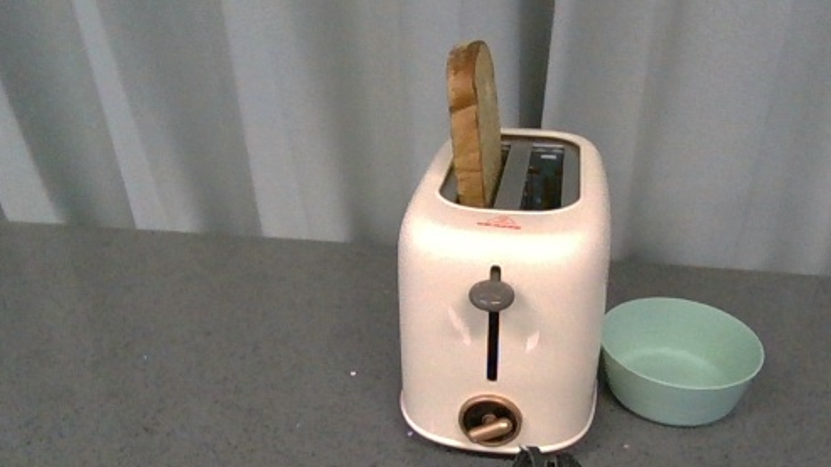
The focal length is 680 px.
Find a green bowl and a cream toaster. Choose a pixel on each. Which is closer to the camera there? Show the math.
Green bowl: at (685, 358), depth ~ 55.3 cm
Cream toaster: at (501, 282), depth ~ 35.2 cm
Depths: 35.2 < 55.3
Closer to the camera: cream toaster
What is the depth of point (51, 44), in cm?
65.9
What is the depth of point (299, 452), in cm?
45.4
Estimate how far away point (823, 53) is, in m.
0.59
